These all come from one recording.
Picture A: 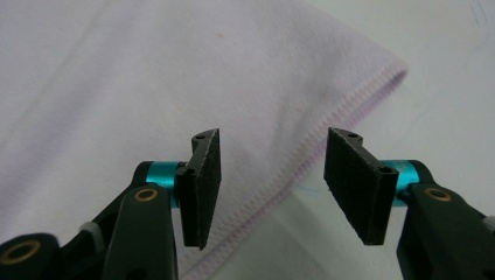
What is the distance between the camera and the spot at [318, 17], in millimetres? 165 millimeters
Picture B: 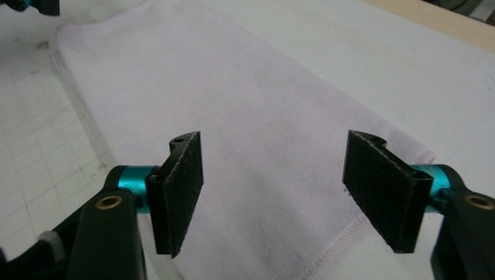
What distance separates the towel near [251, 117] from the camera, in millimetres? 227 millimeters
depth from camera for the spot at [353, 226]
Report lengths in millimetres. 175 millimeters
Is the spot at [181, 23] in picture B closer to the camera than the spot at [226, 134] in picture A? no
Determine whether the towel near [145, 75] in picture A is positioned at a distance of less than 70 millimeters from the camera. no
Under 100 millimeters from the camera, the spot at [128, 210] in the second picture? yes
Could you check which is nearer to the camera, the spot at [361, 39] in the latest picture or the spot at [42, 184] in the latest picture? the spot at [42, 184] in the latest picture
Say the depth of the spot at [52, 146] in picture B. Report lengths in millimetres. 236 millimeters
